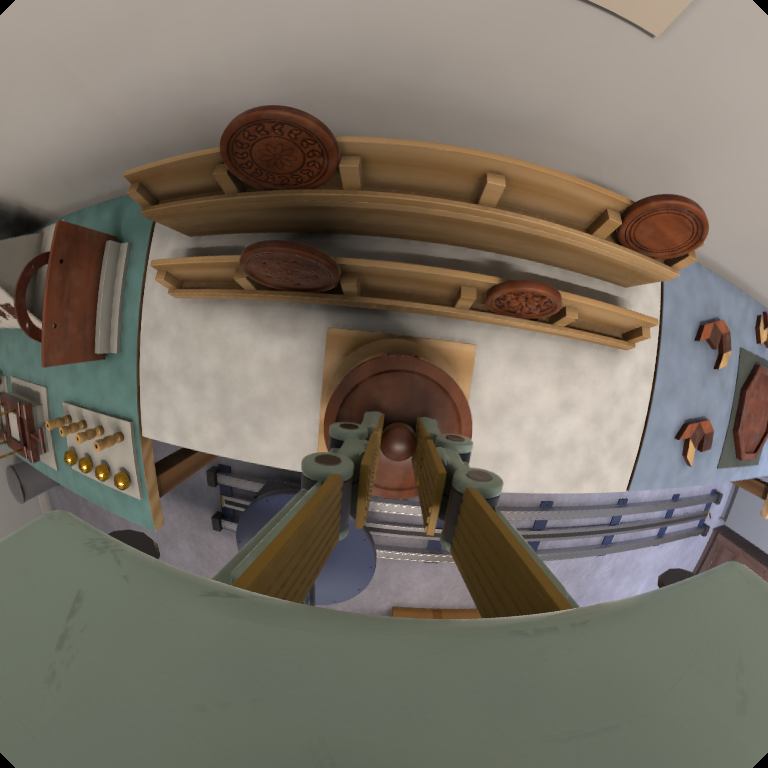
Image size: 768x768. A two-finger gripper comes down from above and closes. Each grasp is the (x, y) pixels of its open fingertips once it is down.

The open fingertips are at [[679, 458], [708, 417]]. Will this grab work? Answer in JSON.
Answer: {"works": true}

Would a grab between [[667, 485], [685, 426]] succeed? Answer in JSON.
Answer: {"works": false, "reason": "finger_hits_object"}

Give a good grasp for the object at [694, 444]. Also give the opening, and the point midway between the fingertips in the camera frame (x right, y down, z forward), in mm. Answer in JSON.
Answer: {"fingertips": [[683, 469], [702, 412]], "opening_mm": 90, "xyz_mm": [463, 86, 315]}

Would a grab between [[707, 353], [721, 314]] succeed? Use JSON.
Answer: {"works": true}

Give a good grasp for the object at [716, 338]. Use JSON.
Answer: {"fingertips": [[709, 354], [721, 316]]}

